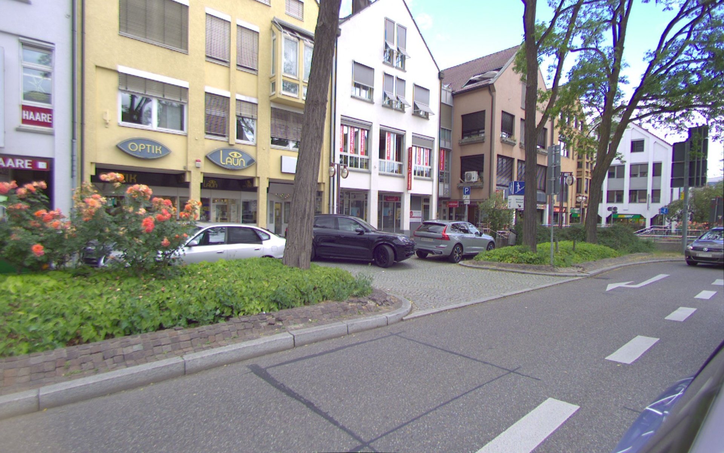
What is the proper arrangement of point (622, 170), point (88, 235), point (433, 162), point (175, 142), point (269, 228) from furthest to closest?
point (622, 170) > point (433, 162) > point (175, 142) > point (269, 228) > point (88, 235)

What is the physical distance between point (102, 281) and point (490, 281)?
27.4 feet

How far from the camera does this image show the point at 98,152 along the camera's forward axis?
1417 cm

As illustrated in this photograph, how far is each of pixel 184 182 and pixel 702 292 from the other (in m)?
19.1

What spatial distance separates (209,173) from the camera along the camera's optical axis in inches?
694

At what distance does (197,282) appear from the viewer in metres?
5.18

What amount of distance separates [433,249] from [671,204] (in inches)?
1608

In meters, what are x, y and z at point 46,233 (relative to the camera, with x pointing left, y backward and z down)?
(4.09, -4.93, 0.14)

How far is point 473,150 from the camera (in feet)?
96.8

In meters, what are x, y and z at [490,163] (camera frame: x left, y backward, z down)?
(-10.10, -28.39, -4.29)

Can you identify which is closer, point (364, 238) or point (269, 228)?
point (269, 228)

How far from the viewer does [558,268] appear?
11.7 m

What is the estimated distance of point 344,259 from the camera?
46.0 feet

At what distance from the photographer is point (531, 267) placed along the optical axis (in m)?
11.9

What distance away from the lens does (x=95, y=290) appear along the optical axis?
4531 mm

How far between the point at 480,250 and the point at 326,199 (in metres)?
9.57

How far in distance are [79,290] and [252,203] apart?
1668 centimetres

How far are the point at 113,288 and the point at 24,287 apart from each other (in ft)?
2.94

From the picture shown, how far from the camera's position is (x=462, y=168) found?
99.8ft

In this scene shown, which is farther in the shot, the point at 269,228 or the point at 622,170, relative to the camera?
the point at 622,170

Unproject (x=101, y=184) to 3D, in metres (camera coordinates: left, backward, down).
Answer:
(11.24, -16.46, -1.58)

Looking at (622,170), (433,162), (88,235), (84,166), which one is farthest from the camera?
(622,170)
